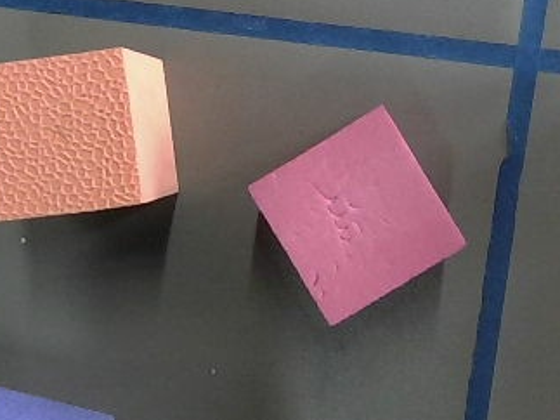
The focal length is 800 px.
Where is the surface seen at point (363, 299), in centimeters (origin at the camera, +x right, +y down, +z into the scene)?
(3.0, 3.2, 29.5)

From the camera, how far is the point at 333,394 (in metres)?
0.367

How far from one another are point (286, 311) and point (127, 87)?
127 millimetres

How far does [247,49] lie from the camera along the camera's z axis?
0.352 meters

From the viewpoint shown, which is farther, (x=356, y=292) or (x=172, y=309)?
(x=172, y=309)

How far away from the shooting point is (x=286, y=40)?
1.148 feet

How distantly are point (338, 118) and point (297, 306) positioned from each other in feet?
0.282

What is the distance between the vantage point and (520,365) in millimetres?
357

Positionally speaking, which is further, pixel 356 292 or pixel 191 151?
pixel 191 151

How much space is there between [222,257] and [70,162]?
9.0 cm

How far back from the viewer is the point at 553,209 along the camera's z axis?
1.142 ft

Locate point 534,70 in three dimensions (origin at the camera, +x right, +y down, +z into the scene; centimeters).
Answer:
(11.0, -6.0, 34.2)

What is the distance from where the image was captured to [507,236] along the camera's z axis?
35.1 centimetres

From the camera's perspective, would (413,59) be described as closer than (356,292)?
No

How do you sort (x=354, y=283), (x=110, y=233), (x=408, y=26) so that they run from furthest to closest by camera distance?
1. (x=110, y=233)
2. (x=408, y=26)
3. (x=354, y=283)

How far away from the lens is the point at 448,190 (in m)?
0.352

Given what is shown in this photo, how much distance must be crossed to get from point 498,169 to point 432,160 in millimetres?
29

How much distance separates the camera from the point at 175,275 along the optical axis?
36.7 cm

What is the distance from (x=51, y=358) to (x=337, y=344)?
13.2cm

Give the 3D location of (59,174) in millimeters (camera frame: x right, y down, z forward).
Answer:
(-84, -14, 305)

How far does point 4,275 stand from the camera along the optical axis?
1.229ft

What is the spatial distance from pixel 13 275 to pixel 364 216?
0.177 meters

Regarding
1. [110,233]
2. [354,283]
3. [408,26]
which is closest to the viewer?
[354,283]
